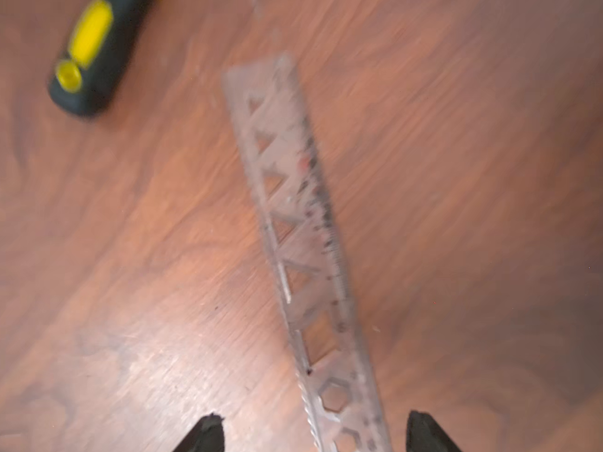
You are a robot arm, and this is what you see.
1. If the image were flipped vertically, which would be further left, the ruler seen at (x=262, y=91) or the screwdriver seen at (x=89, y=69)?
The screwdriver.
2. If this photo were turned upside down, would the screwdriver seen at (x=89, y=69) show up to the left or right of the ruler seen at (x=262, y=91)?
Right.
